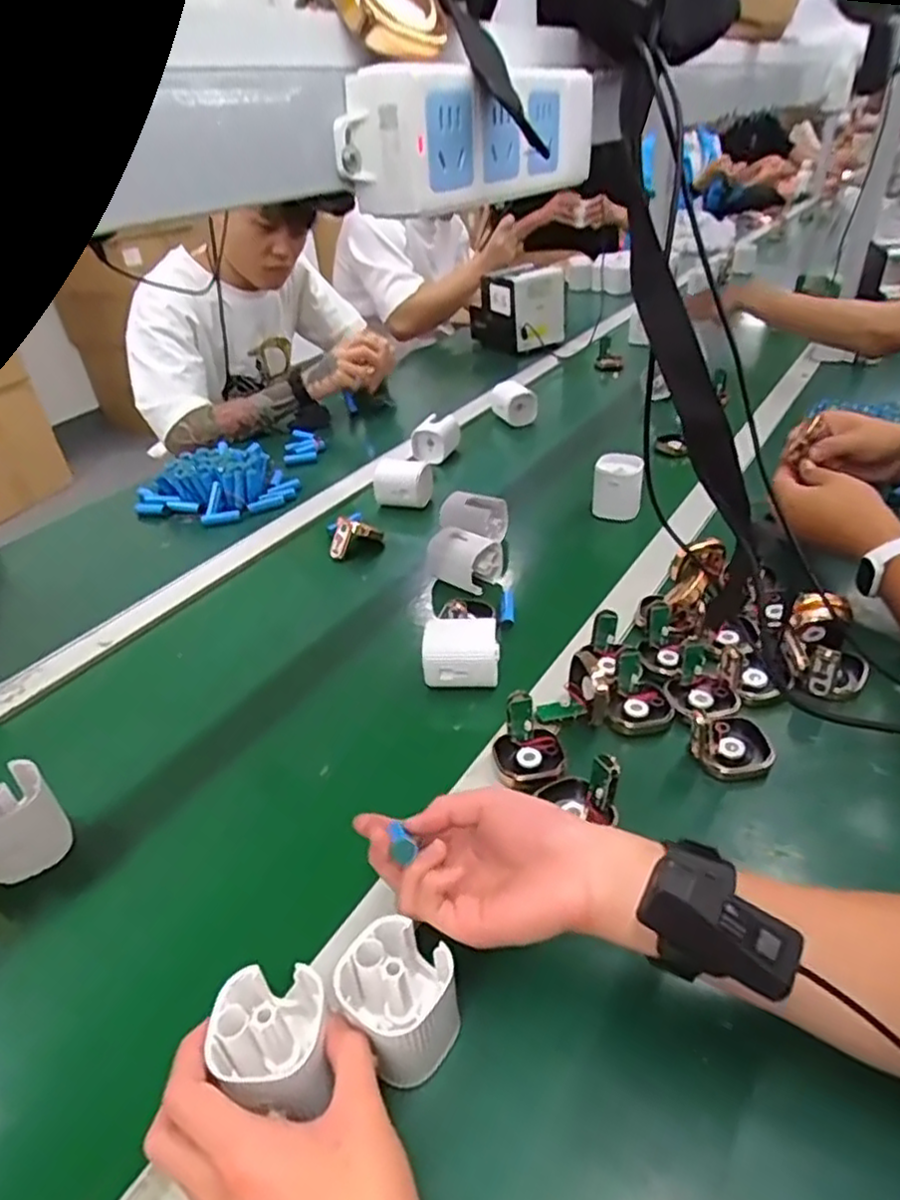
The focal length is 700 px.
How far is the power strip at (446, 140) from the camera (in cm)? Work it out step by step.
Edge pixels: (333, 137), (590, 137)
Real span ≈ 12.1 cm
Span in the image = 590 - 333 = 257 px
Distance = focal length * real span / span in the image = 700 * 12.1 / 257 = 33.0 cm
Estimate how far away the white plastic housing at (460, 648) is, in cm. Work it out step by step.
Edge pixels: (421, 652), (500, 652)
Real span ≈ 7.1 cm
Span in the image = 500 - 421 = 79 px
Distance = focal length * real span / span in the image = 700 * 7.1 / 79 = 62.9 cm
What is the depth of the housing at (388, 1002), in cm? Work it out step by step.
Edge pixels: (395, 914), (396, 1089)
Real span ≈ 9.4 cm
Span in the image = sqrt((396 - 395)^2 + (1089 - 914)^2) = 175 px
Distance = focal length * real span / span in the image = 700 * 9.4 / 175 = 37.6 cm
